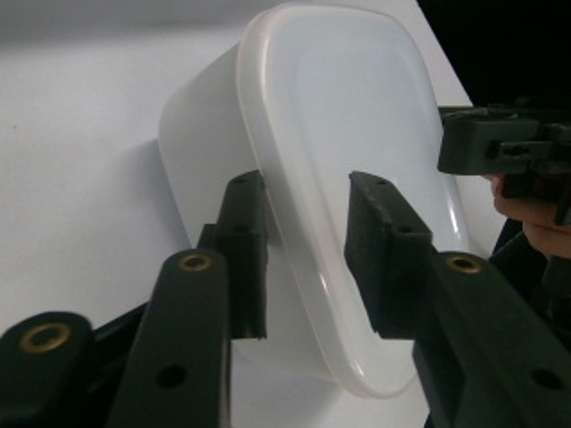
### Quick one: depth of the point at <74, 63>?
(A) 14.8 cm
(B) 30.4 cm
A

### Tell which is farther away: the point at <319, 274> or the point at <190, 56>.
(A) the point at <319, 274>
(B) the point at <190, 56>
B

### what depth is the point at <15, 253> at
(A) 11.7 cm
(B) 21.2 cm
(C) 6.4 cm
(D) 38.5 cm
A

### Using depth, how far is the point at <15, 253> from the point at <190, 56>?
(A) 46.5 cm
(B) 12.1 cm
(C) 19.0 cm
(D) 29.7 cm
B

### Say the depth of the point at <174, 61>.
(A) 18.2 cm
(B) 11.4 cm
A

